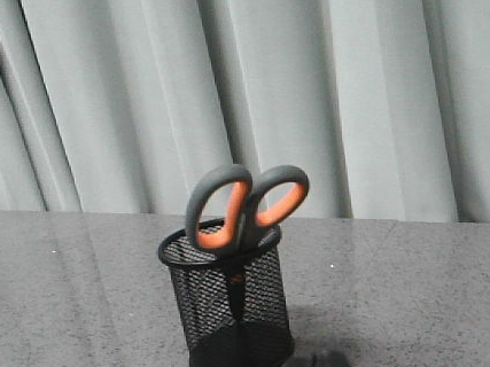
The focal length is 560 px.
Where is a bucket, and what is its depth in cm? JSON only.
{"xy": [231, 305], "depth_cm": 38.0}
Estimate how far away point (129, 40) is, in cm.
74.7
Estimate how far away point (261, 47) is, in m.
0.662
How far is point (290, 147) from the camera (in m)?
0.706
